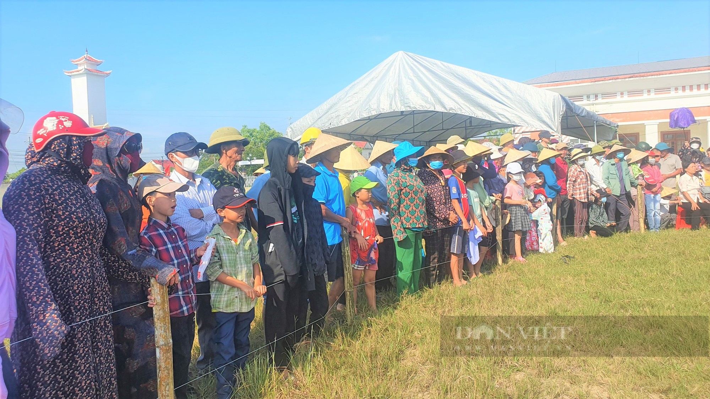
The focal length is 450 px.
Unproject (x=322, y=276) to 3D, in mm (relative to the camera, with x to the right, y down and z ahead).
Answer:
(-272, 639, 3719)

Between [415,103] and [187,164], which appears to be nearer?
[187,164]

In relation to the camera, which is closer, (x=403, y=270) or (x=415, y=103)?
(x=403, y=270)

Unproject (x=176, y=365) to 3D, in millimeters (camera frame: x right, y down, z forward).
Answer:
(-1158, 1076, 2904)

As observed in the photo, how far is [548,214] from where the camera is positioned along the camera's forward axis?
24.2 feet

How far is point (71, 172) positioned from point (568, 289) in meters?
4.92

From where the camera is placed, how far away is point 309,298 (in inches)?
148

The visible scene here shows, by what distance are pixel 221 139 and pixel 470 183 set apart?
3500 mm

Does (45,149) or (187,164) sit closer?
(45,149)

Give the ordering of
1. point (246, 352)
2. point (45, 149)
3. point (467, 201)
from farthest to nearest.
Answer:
point (467, 201), point (246, 352), point (45, 149)

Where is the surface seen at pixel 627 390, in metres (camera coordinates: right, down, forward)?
(1.83, 1.29, 3.02)

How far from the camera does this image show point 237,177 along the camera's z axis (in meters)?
4.14

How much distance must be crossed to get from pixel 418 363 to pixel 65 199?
265 cm

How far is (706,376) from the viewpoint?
10.2 feet

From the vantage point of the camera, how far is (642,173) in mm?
9469

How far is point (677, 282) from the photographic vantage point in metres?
5.19

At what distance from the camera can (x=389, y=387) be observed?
3.10m

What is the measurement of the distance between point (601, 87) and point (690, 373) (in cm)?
3004

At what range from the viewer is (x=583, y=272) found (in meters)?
5.78

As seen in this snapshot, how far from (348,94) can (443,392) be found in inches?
268

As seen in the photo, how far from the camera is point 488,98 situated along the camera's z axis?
8406 mm

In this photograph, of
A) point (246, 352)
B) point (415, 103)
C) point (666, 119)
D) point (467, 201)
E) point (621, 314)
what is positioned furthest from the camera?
point (666, 119)

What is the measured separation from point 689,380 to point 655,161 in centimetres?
934
